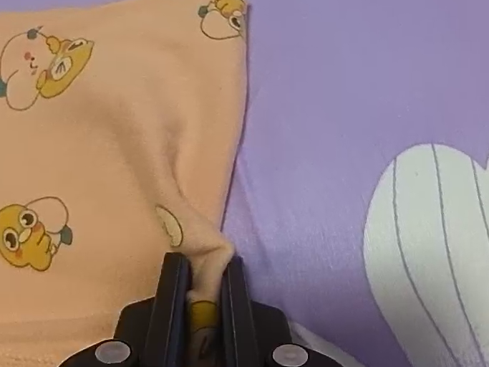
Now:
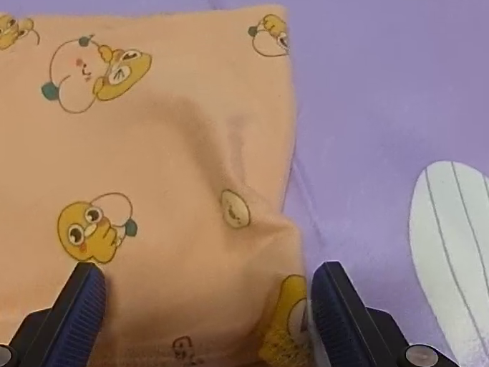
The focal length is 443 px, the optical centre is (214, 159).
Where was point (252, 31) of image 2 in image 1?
[202, 11]
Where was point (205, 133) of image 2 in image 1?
[143, 124]
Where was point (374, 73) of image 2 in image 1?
[343, 49]
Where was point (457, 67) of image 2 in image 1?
[443, 38]
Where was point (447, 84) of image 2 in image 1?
[430, 58]
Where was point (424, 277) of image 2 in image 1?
[389, 284]
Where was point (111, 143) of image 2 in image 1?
[49, 139]
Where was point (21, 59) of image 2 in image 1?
out of view
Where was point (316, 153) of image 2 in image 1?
[267, 140]
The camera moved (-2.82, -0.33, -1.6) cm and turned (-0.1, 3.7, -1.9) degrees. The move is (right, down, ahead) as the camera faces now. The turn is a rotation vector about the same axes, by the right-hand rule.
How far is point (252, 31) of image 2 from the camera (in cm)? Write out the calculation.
In image 1: (202, 11)
Lens distortion: too large to triangulate
Depth by eye ≈ 17.6 cm
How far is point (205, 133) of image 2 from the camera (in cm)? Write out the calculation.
In image 1: (143, 124)
Lens distortion: small
Without the rotation = (143, 124) rotated by (0.1, -3.7, 1.9) degrees = (115, 120)
Shift in x = 115 - 205 = -90 px
Pixels from centre = 115 - 214 = -99 px
Depth = (focal length · move right - pixels from centre · move ahead) / shift = (443 · (-2.82) - (-99) · (-1.6)) / (-90) = (-1249.26 - 158.4) / (-90) = -1407.66 / (-90) = 15.6 cm
